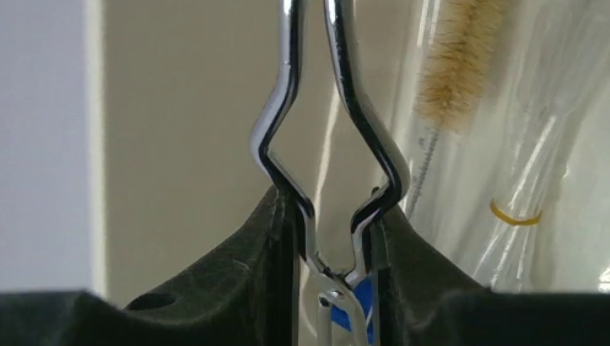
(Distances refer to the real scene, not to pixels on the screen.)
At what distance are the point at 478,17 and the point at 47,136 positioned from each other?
0.297 metres

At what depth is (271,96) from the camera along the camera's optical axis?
183 mm

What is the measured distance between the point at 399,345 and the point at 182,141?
0.168 m

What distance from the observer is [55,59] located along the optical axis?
343 millimetres

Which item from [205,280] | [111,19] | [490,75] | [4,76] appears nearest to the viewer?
[205,280]

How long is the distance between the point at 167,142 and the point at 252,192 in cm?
4.7

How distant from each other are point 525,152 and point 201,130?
0.129 meters

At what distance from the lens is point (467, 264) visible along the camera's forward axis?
0.810ft

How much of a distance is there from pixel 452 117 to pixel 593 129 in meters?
0.057

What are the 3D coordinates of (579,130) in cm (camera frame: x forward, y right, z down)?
(19.7, 10.7, -1.6)

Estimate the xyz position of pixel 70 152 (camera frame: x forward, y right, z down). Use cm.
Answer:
(39.2, -16.4, -1.5)

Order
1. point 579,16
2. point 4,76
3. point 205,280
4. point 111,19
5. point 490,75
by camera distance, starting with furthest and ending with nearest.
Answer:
point 4,76
point 490,75
point 579,16
point 111,19
point 205,280

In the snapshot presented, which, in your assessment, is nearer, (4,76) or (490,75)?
(490,75)

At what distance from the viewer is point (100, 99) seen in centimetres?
16.8

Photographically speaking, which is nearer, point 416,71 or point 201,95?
point 201,95

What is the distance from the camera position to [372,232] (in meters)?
0.103

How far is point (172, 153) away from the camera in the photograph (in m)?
0.192

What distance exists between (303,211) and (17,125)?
11.61 inches

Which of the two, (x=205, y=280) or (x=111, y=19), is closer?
(x=205, y=280)

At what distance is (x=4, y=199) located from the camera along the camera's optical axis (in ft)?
1.240

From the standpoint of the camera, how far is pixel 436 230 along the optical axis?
253mm

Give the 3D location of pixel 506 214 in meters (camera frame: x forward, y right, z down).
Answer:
(0.226, 0.087, 0.018)

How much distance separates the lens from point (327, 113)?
238 mm
